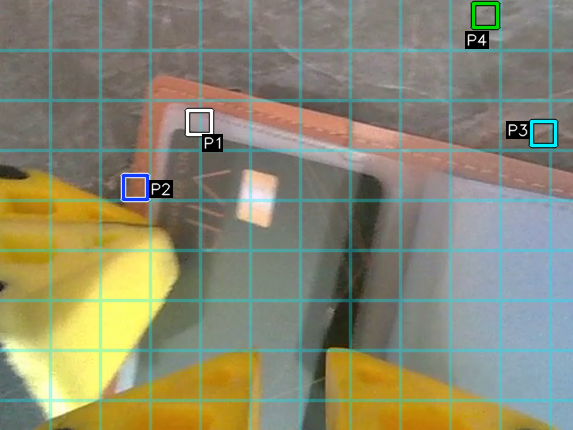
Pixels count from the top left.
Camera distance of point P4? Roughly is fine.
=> 9 centimetres
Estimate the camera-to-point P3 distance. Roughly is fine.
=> 9 centimetres
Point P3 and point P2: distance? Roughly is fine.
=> 10 centimetres
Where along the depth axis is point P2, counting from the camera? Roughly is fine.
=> 14 centimetres
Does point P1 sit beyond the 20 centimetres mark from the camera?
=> No
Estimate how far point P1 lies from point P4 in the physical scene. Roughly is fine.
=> 7 centimetres
